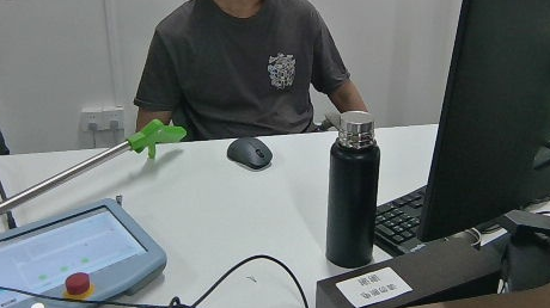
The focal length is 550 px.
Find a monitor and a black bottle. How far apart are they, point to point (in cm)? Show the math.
Monitor: pixel (549, 29), depth ≈ 60.6 cm
Black bottle: pixel (355, 153), depth ≈ 74.6 cm
Offset in the image plane ≈ 24.8 cm
Depth offset = 74.6 - 60.6 = 14.0 cm
Straight-line distance = √(offset in the image plane² + depth offset²) = √(24.8² + 14.0²) = 28.5 cm
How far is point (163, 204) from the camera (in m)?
0.95
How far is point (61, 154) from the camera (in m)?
1.12
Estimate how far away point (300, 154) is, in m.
1.15
